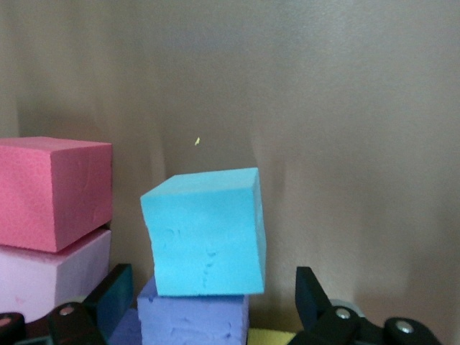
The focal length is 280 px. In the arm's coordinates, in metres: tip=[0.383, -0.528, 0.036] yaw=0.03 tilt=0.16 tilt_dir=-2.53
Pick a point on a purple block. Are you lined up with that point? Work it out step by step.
Purple block: pixel (192, 320)
Spot straight below the gripper: (214, 280)
Gap right in the picture ≈ -0.010 m
Gap up in the picture ≈ -0.017 m
Picture right, in the arm's axes = (cos(yaw), sin(yaw)) = (cos(0.03), sin(0.03)) = (1.000, 0.030)
Picture up, in the arm's axes = (-sin(yaw), cos(yaw)) = (-0.030, 1.000)
Move = gap right × picture right + gap up × picture up = -0.010 × (1.000, 0.030) + (-0.017) × (-0.030, 1.000) = (-0.009, -0.017) m
Goal = tip + move = (0.383, -0.528) + (-0.009, -0.017) = (0.374, -0.545) m
Length of the move = √((-0.009)² + (-0.017)²) = 0.019 m
Lined up (within 0.02 m)? 0.019 < 0.02, so yes
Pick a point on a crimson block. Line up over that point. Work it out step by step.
Crimson block: pixel (52, 190)
Spot straight below the gripper: (214, 280)
Gap right in the picture ≈ -0.086 m
Gap up in the picture ≈ 0.057 m
Picture right, in the arm's axes = (cos(yaw), sin(yaw)) = (cos(0.03), sin(0.03)) = (1.000, 0.030)
Picture up, in the arm's axes = (-sin(yaw), cos(yaw)) = (-0.030, 1.000)
Move = gap right × picture right + gap up × picture up = -0.086 × (1.000, 0.030) + 0.057 × (-0.030, 1.000) = (-0.088, 0.054) m
Goal = tip + move = (0.383, -0.528) + (-0.088, 0.054) = (0.295, -0.474) m
Length of the move = √((-0.088)² + 0.054²) = 0.103 m
Lined up to begin with (within 0.02 m)? 0.103 ≥ 0.02, so no
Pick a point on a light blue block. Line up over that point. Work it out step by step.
Light blue block: pixel (205, 233)
Spot straight below the gripper: (214, 280)
Gap right in the picture ≈ -0.001 m
Gap up in the picture ≈ 0.035 m
Picture right, in the arm's axes = (cos(yaw), sin(yaw)) = (cos(0.03), sin(0.03)) = (1.000, 0.030)
Picture up, in the arm's axes = (-sin(yaw), cos(yaw)) = (-0.030, 1.000)
Move = gap right × picture right + gap up × picture up = -0.001 × (1.000, 0.030) + 0.035 × (-0.030, 1.000) = (-0.002, 0.035) m
Goal = tip + move = (0.383, -0.528) + (-0.002, 0.035) = (0.381, -0.493) m
Length of the move = √((-0.002)² + 0.035²) = 0.035 m
Lined up to begin with (within 0.02 m)? 0.035 ≥ 0.02, so no
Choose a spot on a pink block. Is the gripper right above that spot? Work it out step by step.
Pink block: pixel (50, 277)
Spot straight below the gripper: (214, 280)
Gap right in the picture ≈ -0.096 m
Gap up in the picture ≈ 0.004 m
Picture right, in the arm's axes = (cos(yaw), sin(yaw)) = (cos(0.03), sin(0.03)) = (1.000, 0.030)
Picture up, in the arm's axes = (-sin(yaw), cos(yaw)) = (-0.030, 1.000)
Move = gap right × picture right + gap up × picture up = -0.096 × (1.000, 0.030) + 0.004 × (-0.030, 1.000) = (-0.096, 0.001) m
Goal = tip + move = (0.383, -0.528) + (-0.096, 0.001) = (0.287, -0.527) m
Length of the move = √((-0.096)² + 0.001²) = 0.096 m
Lined up (within 0.02 m)? 0.096 ≥ 0.02, so no
